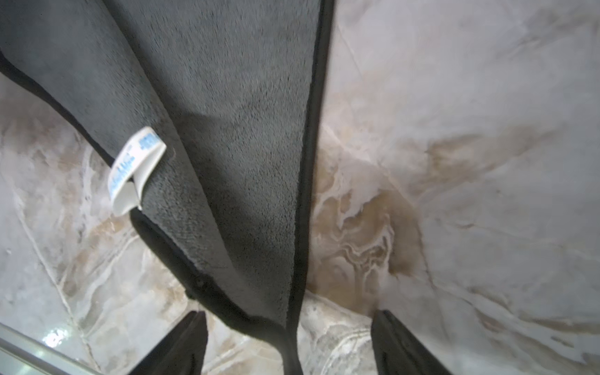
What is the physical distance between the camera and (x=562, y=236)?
0.381ft

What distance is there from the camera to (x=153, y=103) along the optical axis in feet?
0.433

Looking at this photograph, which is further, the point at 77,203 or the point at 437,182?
the point at 77,203

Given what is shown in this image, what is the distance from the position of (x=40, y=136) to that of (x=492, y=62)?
313 millimetres

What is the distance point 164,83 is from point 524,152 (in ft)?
0.683

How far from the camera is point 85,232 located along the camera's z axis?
6.83 inches

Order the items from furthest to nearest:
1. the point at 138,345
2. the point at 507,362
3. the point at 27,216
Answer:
1. the point at 27,216
2. the point at 138,345
3. the point at 507,362

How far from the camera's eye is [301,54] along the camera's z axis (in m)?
0.138

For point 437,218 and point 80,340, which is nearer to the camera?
point 437,218

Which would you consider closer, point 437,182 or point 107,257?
point 437,182

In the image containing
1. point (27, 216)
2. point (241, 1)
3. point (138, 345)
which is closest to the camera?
point (241, 1)

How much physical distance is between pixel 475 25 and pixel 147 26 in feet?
0.643

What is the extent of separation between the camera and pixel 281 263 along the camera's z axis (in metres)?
0.142

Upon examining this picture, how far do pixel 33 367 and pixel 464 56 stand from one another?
37.6cm

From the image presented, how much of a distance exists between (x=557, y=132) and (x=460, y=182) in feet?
0.149

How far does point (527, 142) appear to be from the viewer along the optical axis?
11.8cm

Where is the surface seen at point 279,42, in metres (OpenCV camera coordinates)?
(-0.013, -0.081, 0.140)

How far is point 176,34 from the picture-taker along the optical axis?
15.1 centimetres

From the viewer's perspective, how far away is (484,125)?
0.121 m

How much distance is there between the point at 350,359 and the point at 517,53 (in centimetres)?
17.2

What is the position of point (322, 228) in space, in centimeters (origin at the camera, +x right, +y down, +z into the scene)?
(1.3, 2.2, 13.8)

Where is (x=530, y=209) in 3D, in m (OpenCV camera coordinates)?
(0.111, 0.010, 0.118)

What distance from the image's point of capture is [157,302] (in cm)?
16.1
